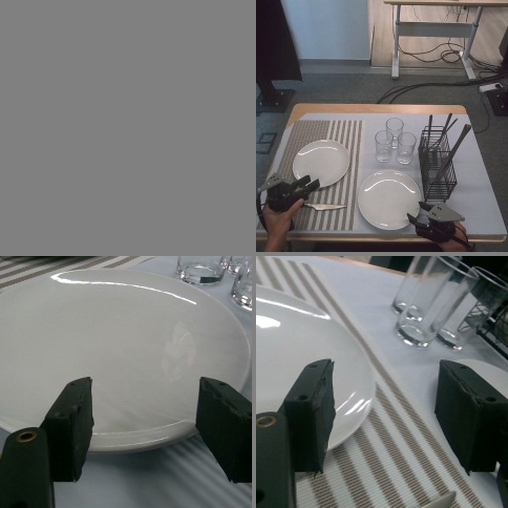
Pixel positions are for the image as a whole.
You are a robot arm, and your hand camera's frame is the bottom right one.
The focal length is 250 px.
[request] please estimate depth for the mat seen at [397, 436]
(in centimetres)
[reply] Depth: 21.6 cm.
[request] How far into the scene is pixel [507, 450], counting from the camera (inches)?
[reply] The depth is 3.0 in.
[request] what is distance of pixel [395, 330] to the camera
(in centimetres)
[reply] Looks like 35.7 cm.
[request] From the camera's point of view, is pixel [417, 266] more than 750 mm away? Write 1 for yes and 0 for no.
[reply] 0
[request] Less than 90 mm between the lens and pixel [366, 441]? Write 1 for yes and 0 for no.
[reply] 0
